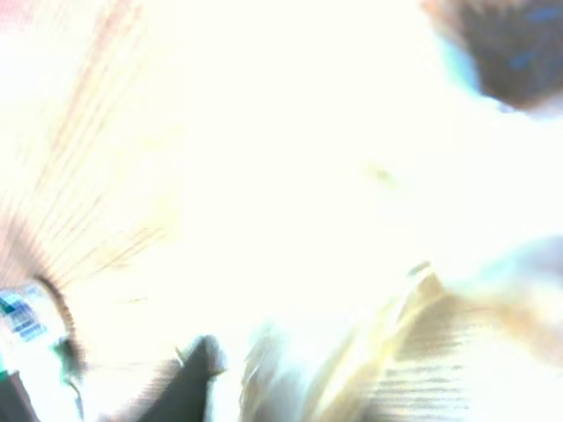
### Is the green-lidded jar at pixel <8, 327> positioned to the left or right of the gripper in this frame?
left

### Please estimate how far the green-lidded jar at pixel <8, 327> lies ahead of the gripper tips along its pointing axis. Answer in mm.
178

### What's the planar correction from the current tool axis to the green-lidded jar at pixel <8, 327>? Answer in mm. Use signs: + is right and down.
[-210, 149]

